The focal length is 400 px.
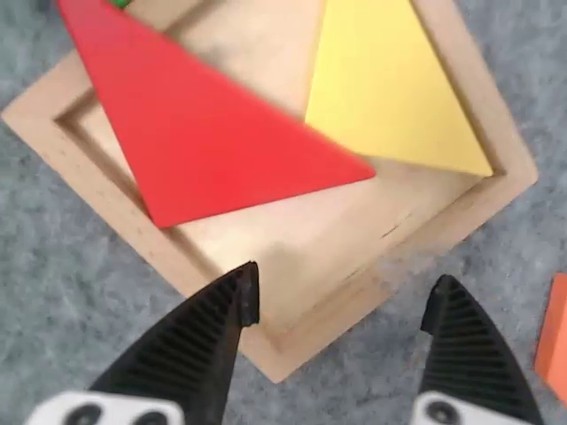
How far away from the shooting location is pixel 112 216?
0.130 metres

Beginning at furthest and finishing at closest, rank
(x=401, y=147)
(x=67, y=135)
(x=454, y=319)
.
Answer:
(x=401, y=147), (x=67, y=135), (x=454, y=319)

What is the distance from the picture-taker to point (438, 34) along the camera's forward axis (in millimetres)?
138

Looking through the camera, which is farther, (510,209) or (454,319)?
(510,209)

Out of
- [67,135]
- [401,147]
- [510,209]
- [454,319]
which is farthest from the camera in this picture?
[510,209]

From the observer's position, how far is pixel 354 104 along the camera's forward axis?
0.137 meters

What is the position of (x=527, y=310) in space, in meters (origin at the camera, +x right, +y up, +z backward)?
(0.115, -0.048, -0.188)

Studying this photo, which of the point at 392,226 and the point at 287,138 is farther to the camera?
the point at 392,226

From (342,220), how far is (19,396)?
0.440 ft

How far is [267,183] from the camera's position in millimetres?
139

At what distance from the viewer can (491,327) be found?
9.7 centimetres

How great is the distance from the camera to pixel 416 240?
6.23 inches

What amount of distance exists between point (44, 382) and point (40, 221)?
61 mm

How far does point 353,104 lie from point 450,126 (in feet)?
0.123

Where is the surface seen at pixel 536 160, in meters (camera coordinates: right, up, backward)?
(0.106, 0.020, -0.167)

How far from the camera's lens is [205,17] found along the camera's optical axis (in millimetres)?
126

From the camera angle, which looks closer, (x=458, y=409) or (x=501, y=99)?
(x=458, y=409)

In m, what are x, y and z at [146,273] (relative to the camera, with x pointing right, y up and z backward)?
(-0.047, -0.023, -0.143)

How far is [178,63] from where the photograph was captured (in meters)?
0.122

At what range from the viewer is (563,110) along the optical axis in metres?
0.163

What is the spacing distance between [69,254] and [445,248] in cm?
13.7

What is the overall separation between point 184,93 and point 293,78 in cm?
3.7

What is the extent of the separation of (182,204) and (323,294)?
0.066 metres
